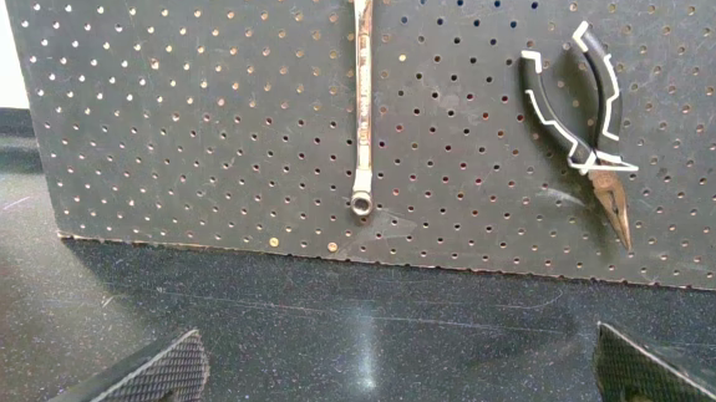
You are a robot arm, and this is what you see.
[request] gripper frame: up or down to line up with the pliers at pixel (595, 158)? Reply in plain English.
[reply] In gripper coordinates, the vertical direction toward the pliers at pixel (595, 158) is down.
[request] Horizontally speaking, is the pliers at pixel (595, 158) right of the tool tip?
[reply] yes
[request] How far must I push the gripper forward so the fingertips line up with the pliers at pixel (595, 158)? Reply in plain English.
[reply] The fingertips would draw even with the pliers at pixel (595, 158) after a forward move of 21.5 centimeters.
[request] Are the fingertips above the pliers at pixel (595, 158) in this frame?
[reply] No.
